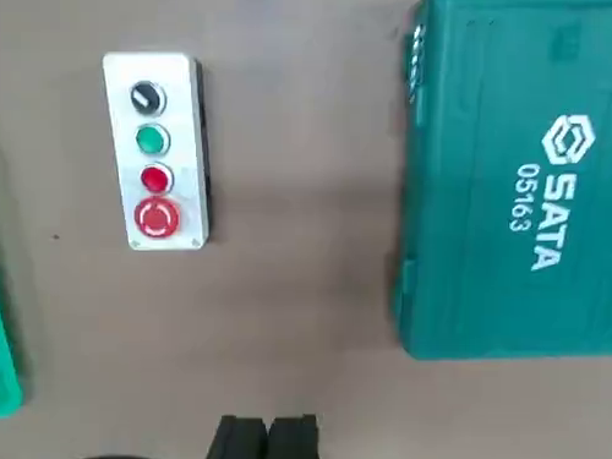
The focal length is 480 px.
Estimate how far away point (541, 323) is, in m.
0.48
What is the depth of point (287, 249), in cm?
52.1
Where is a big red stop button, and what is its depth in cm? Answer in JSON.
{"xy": [157, 218], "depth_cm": 42.0}
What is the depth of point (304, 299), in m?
0.54
